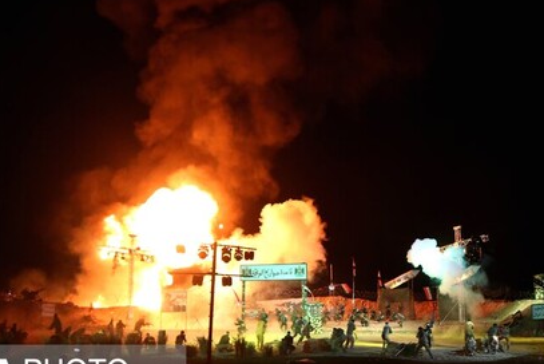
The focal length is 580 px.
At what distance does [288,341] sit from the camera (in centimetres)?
2962

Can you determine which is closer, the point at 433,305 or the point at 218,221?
the point at 433,305

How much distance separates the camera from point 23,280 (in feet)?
234

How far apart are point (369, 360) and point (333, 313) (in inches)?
849

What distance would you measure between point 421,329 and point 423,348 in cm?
297

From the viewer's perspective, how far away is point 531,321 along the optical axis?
38.9 m

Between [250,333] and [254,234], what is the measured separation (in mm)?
18414

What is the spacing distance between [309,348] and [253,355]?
9.86 ft

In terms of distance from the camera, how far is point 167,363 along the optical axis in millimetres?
23976

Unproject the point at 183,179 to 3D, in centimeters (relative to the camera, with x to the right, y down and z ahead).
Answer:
(-941, -15, 6327)

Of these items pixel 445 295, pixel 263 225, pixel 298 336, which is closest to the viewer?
pixel 298 336

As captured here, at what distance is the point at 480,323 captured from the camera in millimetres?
41544

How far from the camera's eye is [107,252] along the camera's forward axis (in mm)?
36286

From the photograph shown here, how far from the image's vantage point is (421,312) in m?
46.1

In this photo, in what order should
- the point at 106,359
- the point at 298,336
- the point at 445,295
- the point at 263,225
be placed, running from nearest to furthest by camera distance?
the point at 106,359 → the point at 298,336 → the point at 445,295 → the point at 263,225

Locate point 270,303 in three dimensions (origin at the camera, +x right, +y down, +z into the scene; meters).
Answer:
(-0.11, 10.83, 51.40)

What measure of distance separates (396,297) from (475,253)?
110 ft

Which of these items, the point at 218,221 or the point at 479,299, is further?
the point at 218,221

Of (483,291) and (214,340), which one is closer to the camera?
(214,340)

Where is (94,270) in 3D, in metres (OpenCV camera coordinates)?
(-19.85, 10.03, 66.13)

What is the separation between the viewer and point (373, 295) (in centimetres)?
5751

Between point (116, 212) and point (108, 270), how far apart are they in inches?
256

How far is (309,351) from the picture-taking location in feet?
99.4
